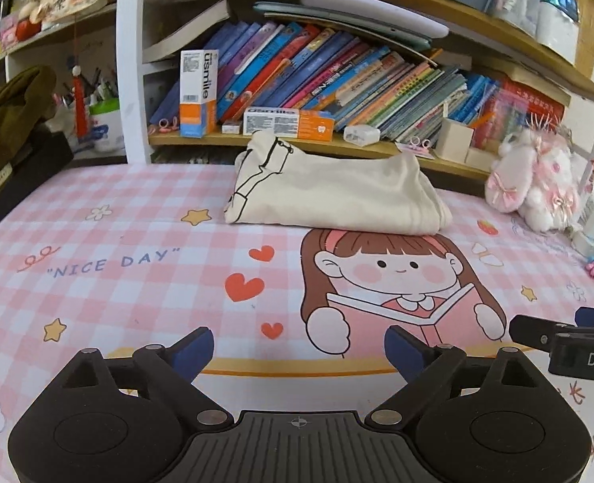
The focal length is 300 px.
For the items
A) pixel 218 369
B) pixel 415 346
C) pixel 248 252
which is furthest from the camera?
pixel 248 252

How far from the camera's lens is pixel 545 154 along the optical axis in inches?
14.00

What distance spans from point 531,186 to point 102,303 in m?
0.604

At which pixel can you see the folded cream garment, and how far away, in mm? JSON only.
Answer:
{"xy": [331, 194], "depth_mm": 314}

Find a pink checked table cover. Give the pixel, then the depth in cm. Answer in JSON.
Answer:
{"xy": [140, 222], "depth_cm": 30.8}

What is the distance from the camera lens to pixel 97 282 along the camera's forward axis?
22.9 centimetres

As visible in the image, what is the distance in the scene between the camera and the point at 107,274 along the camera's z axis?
0.779 ft

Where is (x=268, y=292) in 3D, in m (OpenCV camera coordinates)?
(-0.024, 0.042, 0.242)

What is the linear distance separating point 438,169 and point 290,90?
288 millimetres

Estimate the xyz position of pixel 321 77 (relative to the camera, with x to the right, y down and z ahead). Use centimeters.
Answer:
(3.9, -27.4, 44.2)

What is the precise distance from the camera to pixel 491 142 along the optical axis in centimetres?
47.5

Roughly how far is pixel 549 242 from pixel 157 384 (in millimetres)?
562

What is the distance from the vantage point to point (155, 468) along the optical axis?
0.038m

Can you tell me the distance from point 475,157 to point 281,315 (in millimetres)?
475

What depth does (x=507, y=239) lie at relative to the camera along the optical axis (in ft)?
1.178

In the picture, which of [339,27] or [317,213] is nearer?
[317,213]

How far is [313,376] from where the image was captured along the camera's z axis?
0.184 m

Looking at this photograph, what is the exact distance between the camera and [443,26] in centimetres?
29.7

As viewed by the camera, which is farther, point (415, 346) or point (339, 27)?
point (339, 27)
